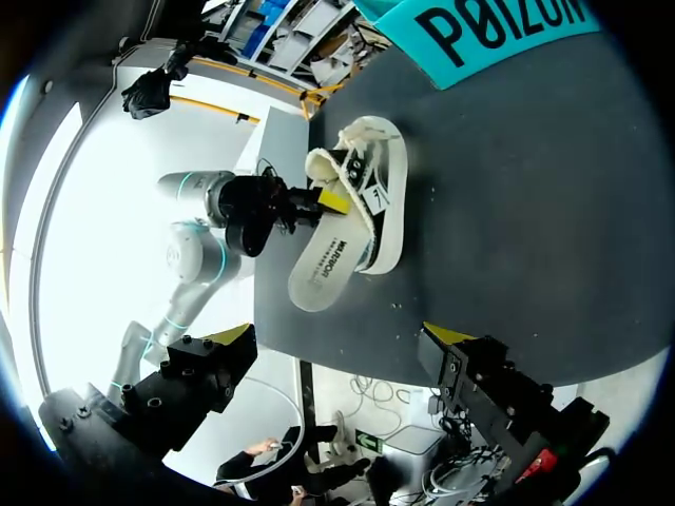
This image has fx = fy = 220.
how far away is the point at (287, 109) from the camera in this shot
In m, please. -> Around 1.960 meters.
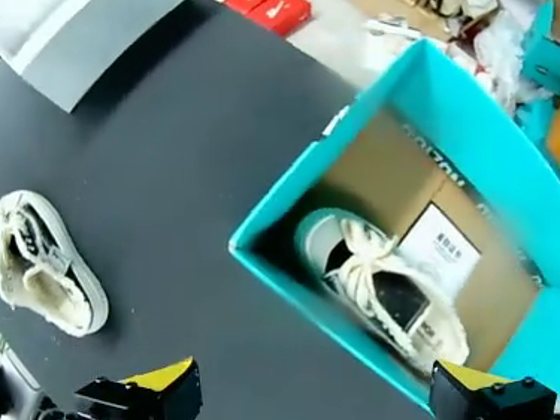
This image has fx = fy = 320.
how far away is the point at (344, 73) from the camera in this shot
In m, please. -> Around 1.270 meters.
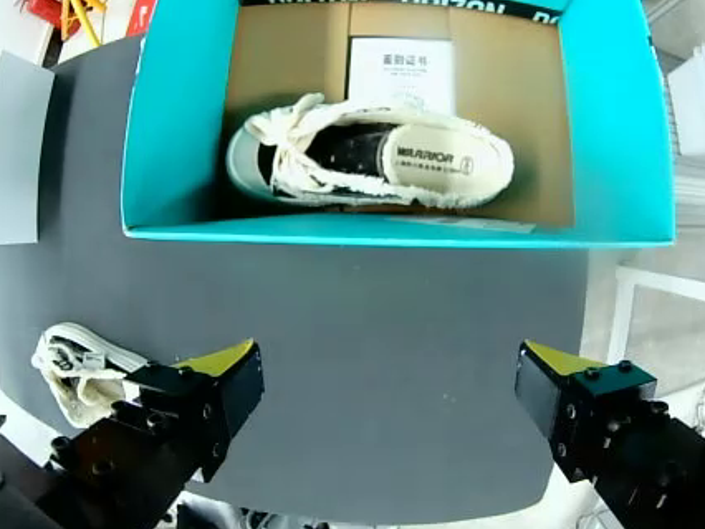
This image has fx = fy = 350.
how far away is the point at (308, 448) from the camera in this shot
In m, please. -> Around 0.387 meters.
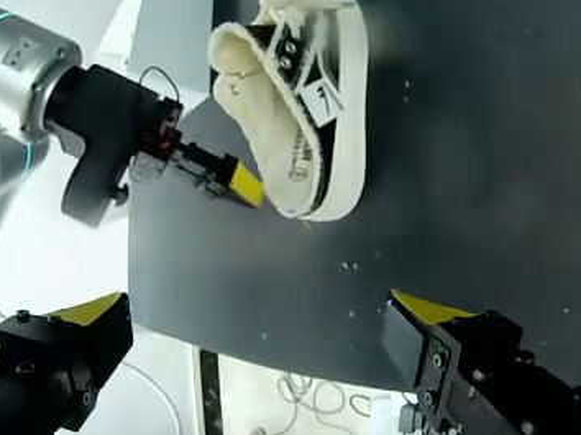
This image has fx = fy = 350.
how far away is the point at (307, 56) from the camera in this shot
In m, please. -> Around 0.263 meters.
